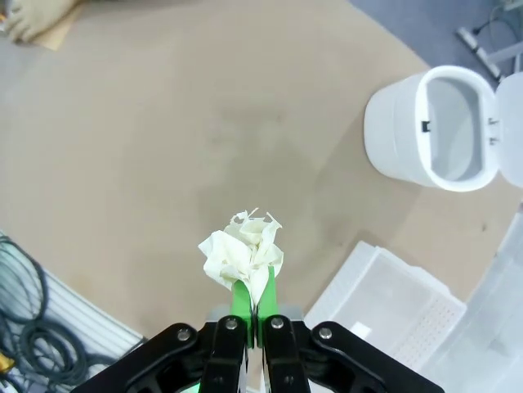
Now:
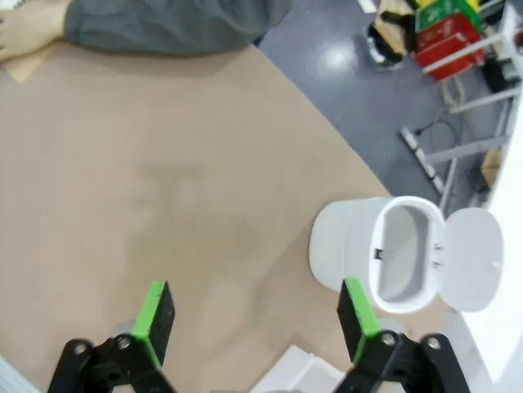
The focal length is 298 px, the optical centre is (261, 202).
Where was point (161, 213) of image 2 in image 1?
[211, 124]
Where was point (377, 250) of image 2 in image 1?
[423, 123]
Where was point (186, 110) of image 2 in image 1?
[216, 27]
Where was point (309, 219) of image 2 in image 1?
[359, 109]
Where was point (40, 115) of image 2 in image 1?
[82, 69]
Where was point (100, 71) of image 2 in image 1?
[127, 17]
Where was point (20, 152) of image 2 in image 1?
[71, 106]
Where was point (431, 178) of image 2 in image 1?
[497, 77]
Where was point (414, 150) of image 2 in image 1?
[475, 50]
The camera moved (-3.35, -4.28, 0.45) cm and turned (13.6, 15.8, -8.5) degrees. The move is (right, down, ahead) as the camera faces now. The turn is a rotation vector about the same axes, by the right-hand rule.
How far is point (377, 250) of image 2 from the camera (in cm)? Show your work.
Match in image 1: (423, 123)
Lens distortion: too large to triangulate
Depth ≈ 28.9 cm
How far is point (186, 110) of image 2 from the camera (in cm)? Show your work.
Match in image 1: (216, 27)
Lens distortion: too large to triangulate
Depth ≈ 36.4 cm
